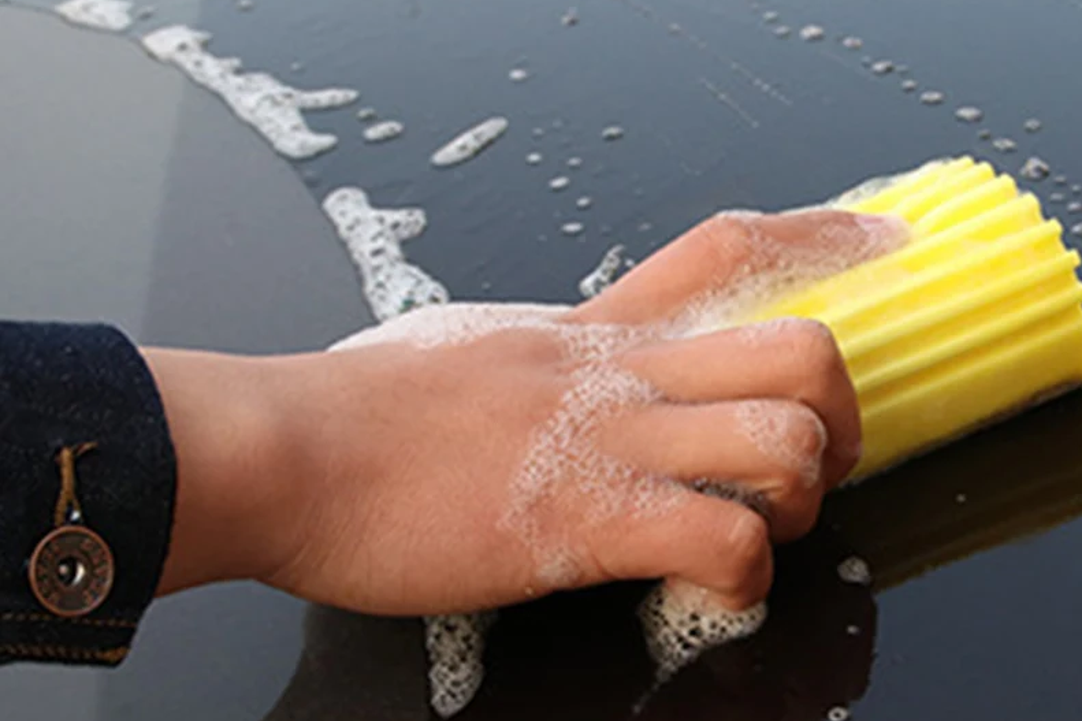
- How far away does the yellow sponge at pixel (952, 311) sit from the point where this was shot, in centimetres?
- 67.4cm.
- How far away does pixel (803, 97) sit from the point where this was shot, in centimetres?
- 81.0cm.
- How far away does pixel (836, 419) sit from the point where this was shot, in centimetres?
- 64.8cm.
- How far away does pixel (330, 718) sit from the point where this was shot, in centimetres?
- 62.6cm.
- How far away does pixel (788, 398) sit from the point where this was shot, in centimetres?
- 64.0cm.
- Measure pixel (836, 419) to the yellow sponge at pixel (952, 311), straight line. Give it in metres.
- 0.048m.
